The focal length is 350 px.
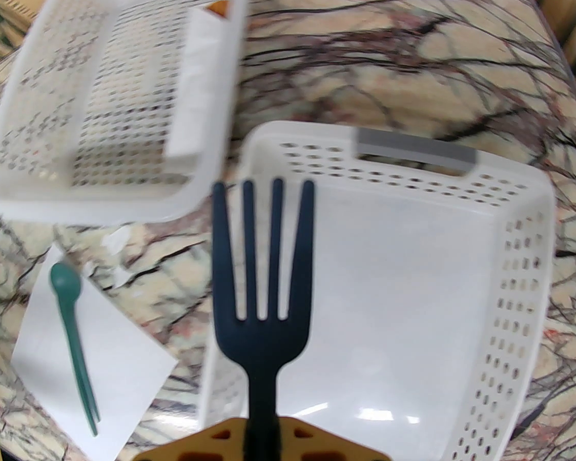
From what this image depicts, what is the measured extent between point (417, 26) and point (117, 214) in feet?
1.066

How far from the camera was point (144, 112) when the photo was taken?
1.025 feet

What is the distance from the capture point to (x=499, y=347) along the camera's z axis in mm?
208

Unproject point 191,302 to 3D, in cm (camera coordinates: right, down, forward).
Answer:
(-8.3, 6.2, 28.5)

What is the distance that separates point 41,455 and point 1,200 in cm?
35.8

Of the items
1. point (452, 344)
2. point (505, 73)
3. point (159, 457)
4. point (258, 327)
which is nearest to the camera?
point (159, 457)

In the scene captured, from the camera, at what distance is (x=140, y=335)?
0.947 ft

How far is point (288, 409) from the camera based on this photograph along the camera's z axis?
260 mm

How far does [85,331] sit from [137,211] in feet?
0.655

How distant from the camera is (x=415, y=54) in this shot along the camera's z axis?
282mm

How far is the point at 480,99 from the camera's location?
0.267m

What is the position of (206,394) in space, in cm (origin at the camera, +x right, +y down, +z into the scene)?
(-4.9, 10.1, 19.0)

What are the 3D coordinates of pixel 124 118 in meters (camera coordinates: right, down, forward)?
(-0.169, -0.118, 0.317)

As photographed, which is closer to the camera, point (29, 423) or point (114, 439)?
point (114, 439)

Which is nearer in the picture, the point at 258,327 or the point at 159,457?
the point at 159,457

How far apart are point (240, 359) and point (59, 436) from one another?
0.410 m

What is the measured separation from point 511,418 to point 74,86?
0.517 m

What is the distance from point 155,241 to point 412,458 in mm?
308

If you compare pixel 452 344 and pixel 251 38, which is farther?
pixel 251 38

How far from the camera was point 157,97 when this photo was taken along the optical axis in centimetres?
31.2

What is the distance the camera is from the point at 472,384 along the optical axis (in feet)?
0.765

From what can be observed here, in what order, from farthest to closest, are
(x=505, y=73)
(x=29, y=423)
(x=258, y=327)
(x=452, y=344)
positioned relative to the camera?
(x=29, y=423)
(x=505, y=73)
(x=452, y=344)
(x=258, y=327)

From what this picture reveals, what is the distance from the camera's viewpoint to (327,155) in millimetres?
220
